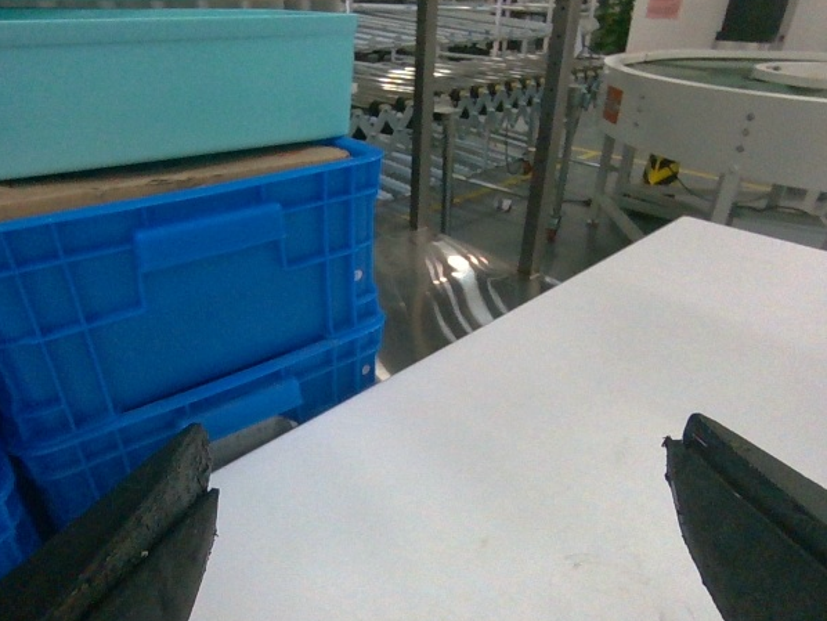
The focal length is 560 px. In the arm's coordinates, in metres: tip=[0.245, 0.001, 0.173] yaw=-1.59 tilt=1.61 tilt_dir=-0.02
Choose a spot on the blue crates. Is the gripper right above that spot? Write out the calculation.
Blue crates: pixel (179, 307)
Where the gripper would land: below the image
Gap right in the image ≈ -0.166 m
Gap up in the image ≈ 0.283 m
Image right, in the arm's axes = (cos(yaw), sin(yaw)) = (cos(-1.59), sin(-1.59)) = (-0.019, -1.000)
Image up, in the arm's axes = (-sin(yaw), cos(yaw)) = (1.000, -0.019)
Move = gap right * image right + gap up * image up = -0.166 * (-0.019, -1.000) + 0.283 * (1.000, -0.019) = (0.286, 0.161) m
New position = tip + move = (0.245, 0.001) + (0.286, 0.161) = (0.531, 0.162) m
Distance to move = sqrt(0.286^2 + 0.161^2) = 0.328 m
Lined up (within 0.02 m)? 0.328 >= 0.02, so no
